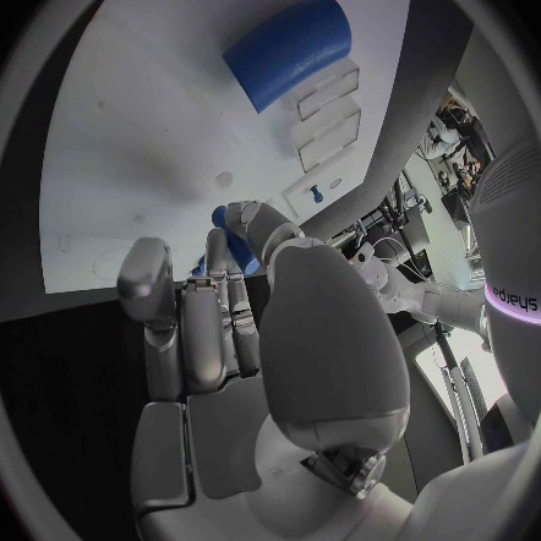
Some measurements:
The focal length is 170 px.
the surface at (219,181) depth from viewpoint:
13.6 cm
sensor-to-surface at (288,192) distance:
21.0 cm
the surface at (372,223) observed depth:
132.0 cm
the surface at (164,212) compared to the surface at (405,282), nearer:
the surface at (164,212)
